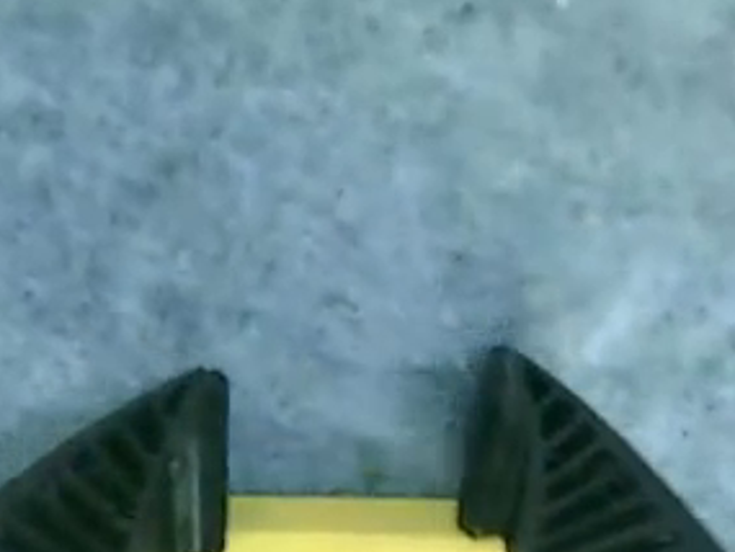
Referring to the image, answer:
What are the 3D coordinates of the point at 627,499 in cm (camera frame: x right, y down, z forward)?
(2.2, 1.9, 10.4)

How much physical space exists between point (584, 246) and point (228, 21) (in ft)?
0.147

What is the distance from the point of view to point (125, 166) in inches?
4.85

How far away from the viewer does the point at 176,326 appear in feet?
0.429

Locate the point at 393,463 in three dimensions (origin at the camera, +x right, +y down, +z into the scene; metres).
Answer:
(0.003, 0.022, 0.137)

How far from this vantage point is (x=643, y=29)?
0.117m

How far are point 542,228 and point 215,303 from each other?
3.7cm

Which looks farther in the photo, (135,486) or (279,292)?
(279,292)

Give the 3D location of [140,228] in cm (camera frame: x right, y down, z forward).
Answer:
(-2.5, -0.5, 12.6)

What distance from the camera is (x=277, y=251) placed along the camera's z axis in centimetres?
12.7

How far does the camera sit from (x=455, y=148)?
12.2cm

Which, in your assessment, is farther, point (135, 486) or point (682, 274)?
point (682, 274)

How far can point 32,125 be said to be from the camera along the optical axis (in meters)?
0.121

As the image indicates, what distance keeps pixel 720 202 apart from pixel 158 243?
60mm

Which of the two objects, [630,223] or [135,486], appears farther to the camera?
[630,223]

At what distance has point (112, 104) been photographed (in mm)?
120

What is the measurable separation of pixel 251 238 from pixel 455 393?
0.029 meters

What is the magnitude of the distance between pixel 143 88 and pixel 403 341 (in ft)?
0.132

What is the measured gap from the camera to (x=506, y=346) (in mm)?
131

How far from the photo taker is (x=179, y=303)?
0.129 meters

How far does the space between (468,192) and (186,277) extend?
32 millimetres
